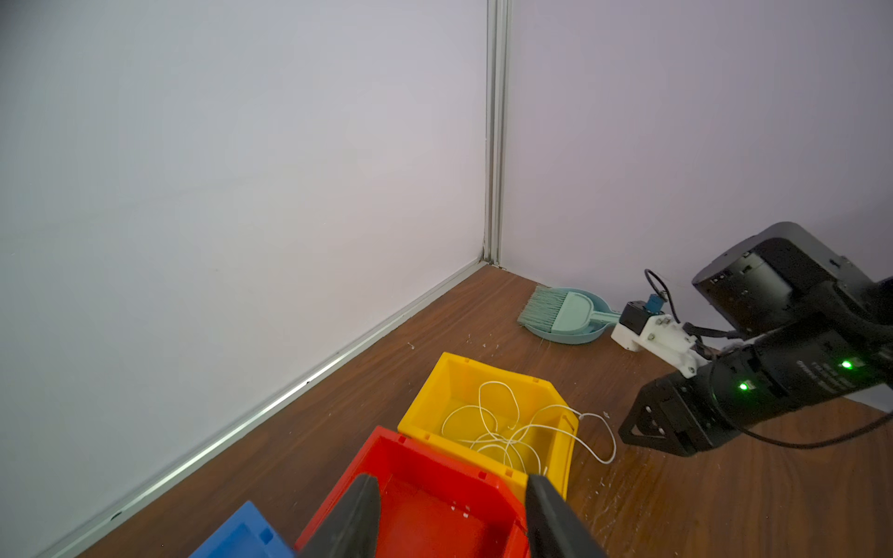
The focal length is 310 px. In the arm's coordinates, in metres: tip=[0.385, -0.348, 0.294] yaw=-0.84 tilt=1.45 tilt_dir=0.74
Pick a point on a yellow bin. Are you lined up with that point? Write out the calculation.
Yellow bin: pixel (483, 368)
Going straight down, the gripper lands: below the image
Error right in the image ≈ 0.030 m
Error up in the image ≈ 0.237 m
Image right, in the arm's axes = (cos(yaw), sin(yaw)) = (cos(-0.84), sin(-0.84)) = (0.667, -0.745)
Image up, in the arm's axes = (-sin(yaw), cos(yaw)) = (0.745, 0.667)
Move = error right × image right + error up × image up = 0.030 × (0.667, -0.745) + 0.237 × (0.745, 0.667) = (0.197, 0.136) m
New position = tip + move = (0.385, -0.348) + (0.197, 0.136) = (0.582, -0.212) m
Length of the move = √(0.197² + 0.136²) = 0.239 m
Lined up (within 0.02 m)? 0.239 ≥ 0.02, so no
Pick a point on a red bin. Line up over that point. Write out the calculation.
Red bin: pixel (437, 498)
Going straight down, the gripper lands: below the image
Error right in the image ≈ -0.032 m
Error up in the image ≈ 0.126 m
Image right, in the arm's axes = (cos(yaw), sin(yaw)) = (cos(-0.84), sin(-0.84)) = (0.667, -0.745)
Image up, in the arm's axes = (-sin(yaw), cos(yaw)) = (0.745, 0.667)
Move = error right × image right + error up × image up = -0.032 × (0.667, -0.745) + 0.126 × (0.745, 0.667) = (0.073, 0.108) m
New position = tip + move = (0.385, -0.348) + (0.073, 0.108) = (0.458, -0.240) m
Length of the move = √(0.073² + 0.108²) = 0.130 m
Lined up before moving (within 0.02 m)? 0.130 ≥ 0.02, so no
